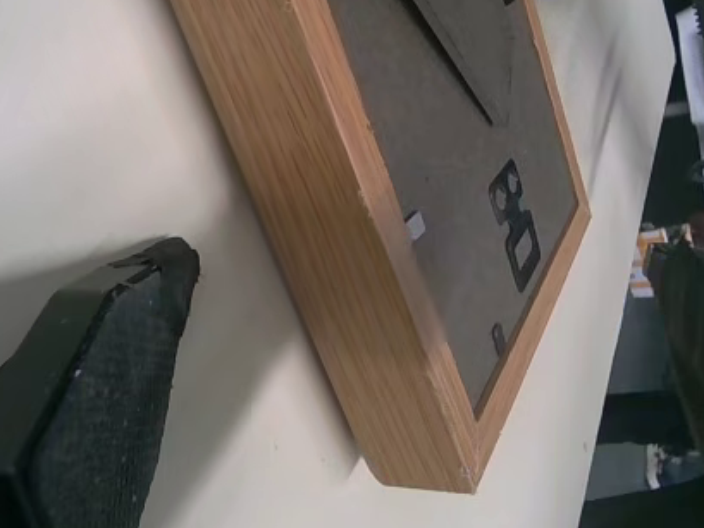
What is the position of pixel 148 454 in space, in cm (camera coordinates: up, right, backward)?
(-2.3, -2.4, -8.3)

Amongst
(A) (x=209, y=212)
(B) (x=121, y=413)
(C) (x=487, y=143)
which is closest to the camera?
(B) (x=121, y=413)

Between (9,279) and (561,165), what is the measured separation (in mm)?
161

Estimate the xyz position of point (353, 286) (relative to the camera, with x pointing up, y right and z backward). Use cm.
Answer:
(-0.3, 0.0, -10.9)

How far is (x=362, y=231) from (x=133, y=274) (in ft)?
0.124

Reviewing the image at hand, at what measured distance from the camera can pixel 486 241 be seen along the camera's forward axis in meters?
0.143

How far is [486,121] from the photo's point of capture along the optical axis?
0.493 feet

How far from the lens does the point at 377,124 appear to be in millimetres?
107

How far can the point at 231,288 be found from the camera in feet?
0.356

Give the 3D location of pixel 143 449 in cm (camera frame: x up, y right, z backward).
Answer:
(-2.2, -2.4, -8.1)

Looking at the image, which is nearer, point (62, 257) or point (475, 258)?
point (62, 257)

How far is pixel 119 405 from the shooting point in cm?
7.4

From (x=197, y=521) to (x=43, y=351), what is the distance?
4.5cm

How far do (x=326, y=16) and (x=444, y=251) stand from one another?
4.6cm

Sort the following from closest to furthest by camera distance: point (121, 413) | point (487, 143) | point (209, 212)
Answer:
point (121, 413) < point (209, 212) < point (487, 143)

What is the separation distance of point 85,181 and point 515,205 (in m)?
0.104

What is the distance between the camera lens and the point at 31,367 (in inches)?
2.60

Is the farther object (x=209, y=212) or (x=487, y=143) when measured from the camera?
(x=487, y=143)

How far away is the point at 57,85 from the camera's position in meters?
0.087

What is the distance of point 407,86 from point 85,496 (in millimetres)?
79

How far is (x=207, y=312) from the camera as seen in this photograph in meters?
0.105

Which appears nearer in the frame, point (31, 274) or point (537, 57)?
point (31, 274)

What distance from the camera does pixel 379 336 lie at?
11.0 cm
